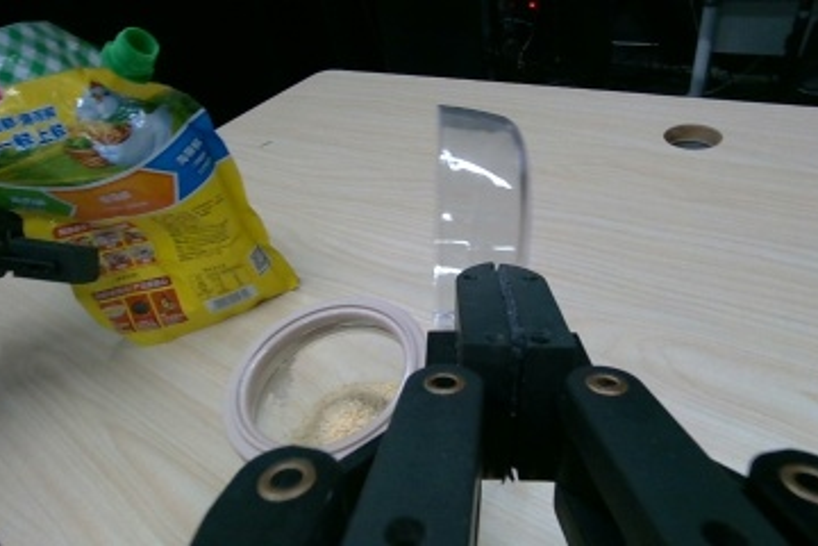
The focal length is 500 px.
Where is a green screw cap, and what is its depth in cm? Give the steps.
Pixel: (128, 53)
Opposite edges: (120, 75), (143, 30)
Size in the image = sqrt((143 - 120)^2 + (75 - 30)^2) = 51 px
True size: about 2.6 cm
Depth = focal length * true size / size in the image = 500 * 2.6 / 51 = 25.5 cm
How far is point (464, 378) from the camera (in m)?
0.07
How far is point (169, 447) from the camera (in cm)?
28.3
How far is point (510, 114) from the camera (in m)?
0.54
